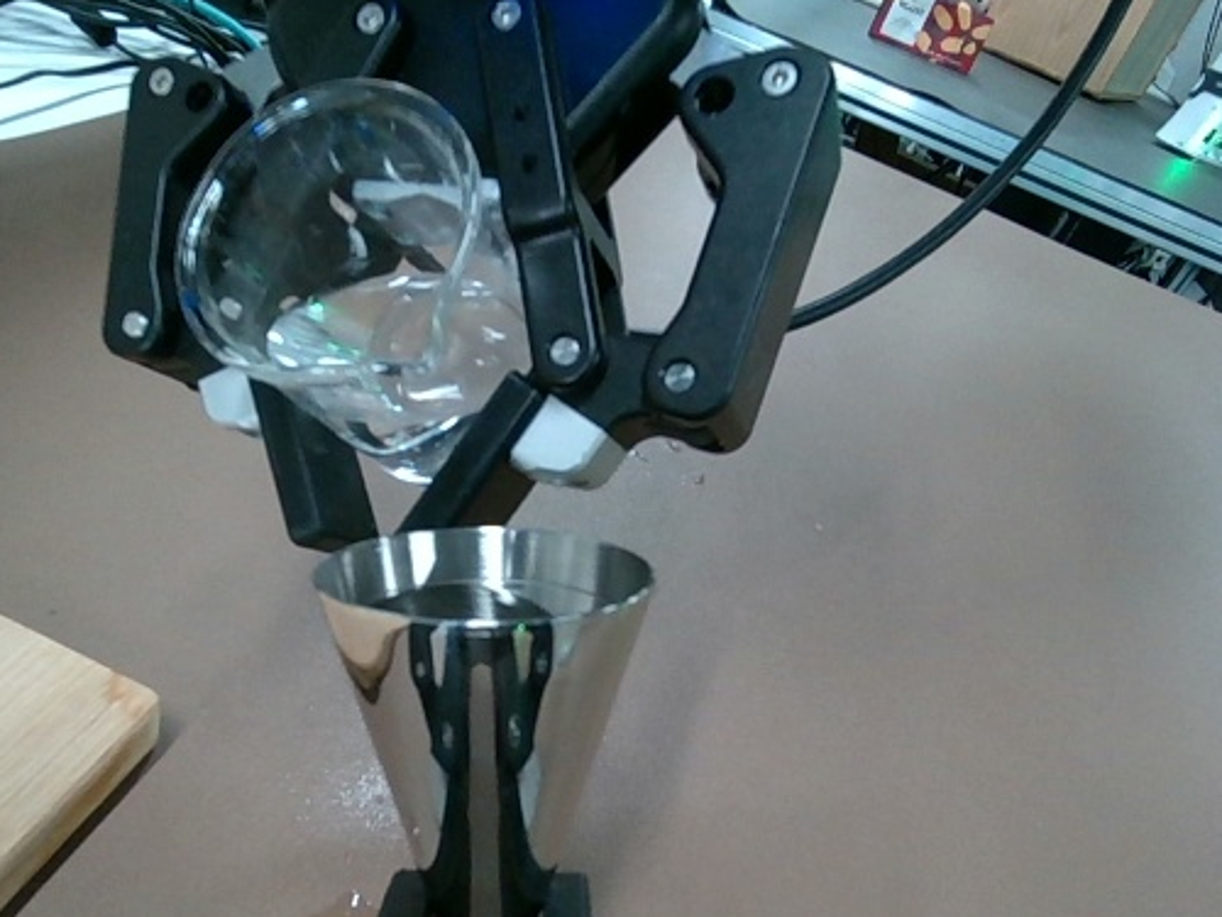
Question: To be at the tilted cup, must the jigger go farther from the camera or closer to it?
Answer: farther

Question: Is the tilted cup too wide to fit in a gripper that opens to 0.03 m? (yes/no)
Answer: yes

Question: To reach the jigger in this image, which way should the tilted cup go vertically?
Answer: down

